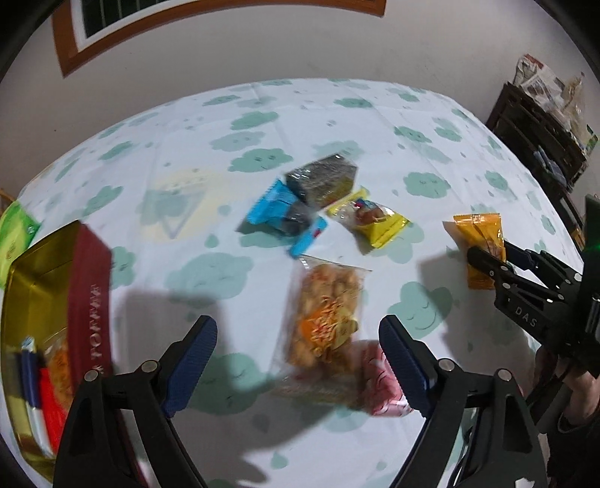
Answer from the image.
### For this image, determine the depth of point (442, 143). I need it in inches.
11.5

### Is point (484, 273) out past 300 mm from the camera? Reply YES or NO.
NO.

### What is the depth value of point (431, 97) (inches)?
16.6

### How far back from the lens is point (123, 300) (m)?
0.152

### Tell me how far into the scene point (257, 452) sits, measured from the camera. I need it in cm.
10.8

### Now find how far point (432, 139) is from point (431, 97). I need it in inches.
11.2

